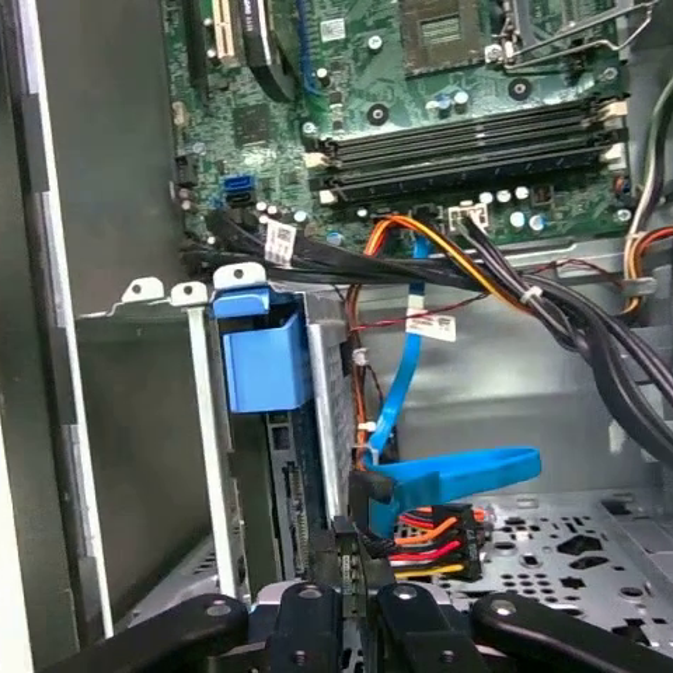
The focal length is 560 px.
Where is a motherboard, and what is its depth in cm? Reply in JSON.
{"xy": [330, 115], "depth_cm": 31.2}
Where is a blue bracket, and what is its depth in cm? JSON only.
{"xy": [513, 463], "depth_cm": 19.2}
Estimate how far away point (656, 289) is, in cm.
25.3
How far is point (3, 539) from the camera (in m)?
0.39
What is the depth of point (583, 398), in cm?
30.8
